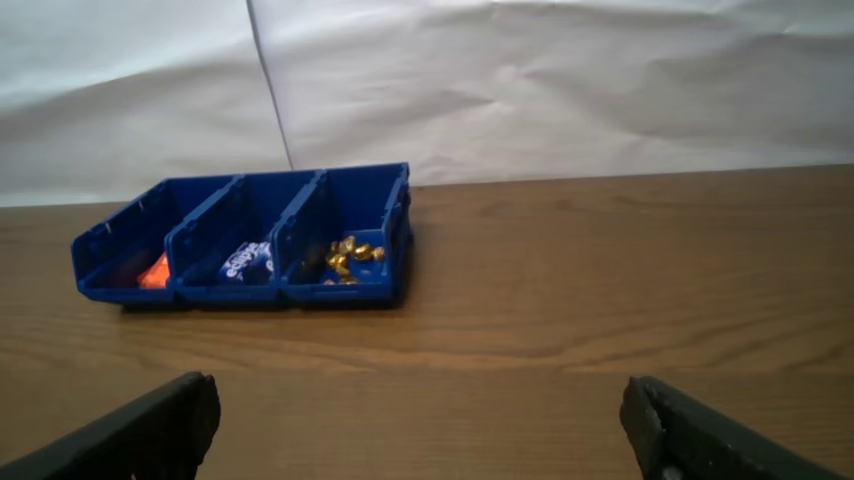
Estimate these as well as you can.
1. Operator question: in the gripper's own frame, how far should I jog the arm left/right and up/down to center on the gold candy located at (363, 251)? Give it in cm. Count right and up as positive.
(-7, -15)
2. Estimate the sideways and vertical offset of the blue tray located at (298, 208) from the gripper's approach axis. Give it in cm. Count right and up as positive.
(-12, -9)
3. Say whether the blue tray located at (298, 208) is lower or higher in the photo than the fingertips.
higher
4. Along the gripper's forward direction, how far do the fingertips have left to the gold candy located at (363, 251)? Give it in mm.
324
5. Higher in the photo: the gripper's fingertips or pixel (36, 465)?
the gripper's fingertips
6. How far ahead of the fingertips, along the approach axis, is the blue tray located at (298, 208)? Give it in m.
0.29
